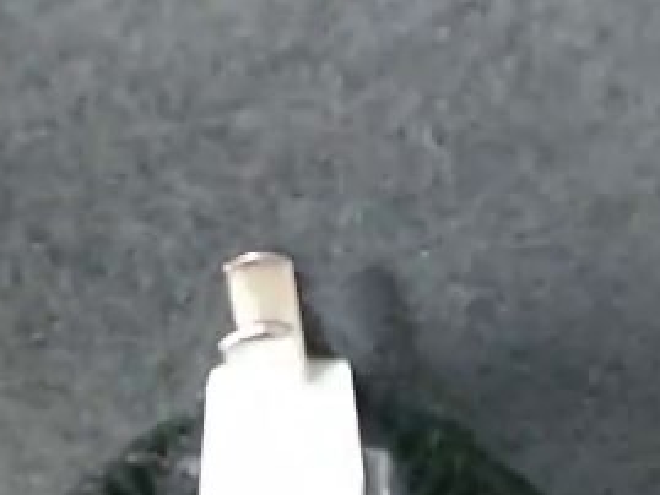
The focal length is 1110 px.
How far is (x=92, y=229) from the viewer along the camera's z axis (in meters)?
0.131

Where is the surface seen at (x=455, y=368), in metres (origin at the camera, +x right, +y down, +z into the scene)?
(0.016, 0.015, 0.139)

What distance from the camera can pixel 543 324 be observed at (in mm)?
134

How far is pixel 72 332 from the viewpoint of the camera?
139 millimetres

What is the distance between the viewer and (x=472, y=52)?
117 millimetres

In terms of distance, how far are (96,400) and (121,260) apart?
0.022 meters

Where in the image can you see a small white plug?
(276, 469)

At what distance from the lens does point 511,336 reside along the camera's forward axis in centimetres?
13.6

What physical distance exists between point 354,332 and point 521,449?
0.091 ft

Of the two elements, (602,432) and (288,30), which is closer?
(288,30)

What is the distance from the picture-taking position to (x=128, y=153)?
126 millimetres

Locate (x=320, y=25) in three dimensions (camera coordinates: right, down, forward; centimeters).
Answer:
(-0.1, -2.3, 11.7)

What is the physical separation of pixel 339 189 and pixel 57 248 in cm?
3.5

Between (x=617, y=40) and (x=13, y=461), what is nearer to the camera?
(x=617, y=40)

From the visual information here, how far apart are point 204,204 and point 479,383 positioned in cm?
4.1

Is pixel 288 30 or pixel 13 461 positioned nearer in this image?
pixel 288 30

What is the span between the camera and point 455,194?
4.96 inches

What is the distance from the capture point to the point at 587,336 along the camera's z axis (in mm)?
135
